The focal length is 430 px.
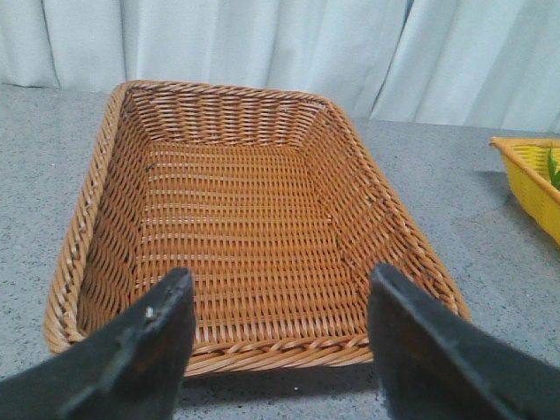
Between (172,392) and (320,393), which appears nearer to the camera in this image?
(172,392)

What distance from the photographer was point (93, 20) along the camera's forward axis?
48.9cm

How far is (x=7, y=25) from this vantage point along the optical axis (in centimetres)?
47.6

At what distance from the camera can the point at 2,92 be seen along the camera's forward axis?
1.682 feet

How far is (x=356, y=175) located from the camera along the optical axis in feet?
1.321

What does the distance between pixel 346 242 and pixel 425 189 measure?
186 mm

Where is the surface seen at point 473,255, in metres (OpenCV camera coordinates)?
(0.189, 0.045, 0.431)

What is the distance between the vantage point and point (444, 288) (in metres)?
0.289

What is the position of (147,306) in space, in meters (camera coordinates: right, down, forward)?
(-0.026, 0.019, 0.086)

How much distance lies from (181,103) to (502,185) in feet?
1.337

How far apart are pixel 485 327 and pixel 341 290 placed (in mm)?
123

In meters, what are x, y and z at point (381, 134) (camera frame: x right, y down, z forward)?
(0.144, -0.106, 0.613)

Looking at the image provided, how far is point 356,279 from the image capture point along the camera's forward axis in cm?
35.5

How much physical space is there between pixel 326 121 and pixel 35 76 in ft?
1.154

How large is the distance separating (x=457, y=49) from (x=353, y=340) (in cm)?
52.8

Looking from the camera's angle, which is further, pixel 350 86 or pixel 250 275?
pixel 350 86

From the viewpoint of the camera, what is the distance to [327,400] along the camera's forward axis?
0.935ft

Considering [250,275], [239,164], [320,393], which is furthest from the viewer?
[239,164]

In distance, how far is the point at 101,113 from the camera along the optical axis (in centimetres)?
51.3

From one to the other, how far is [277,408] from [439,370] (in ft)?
0.736

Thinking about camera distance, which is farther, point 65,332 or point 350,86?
point 350,86

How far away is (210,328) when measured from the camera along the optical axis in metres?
0.297

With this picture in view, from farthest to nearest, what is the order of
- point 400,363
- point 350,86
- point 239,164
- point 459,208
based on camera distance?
point 350,86 → point 459,208 → point 239,164 → point 400,363
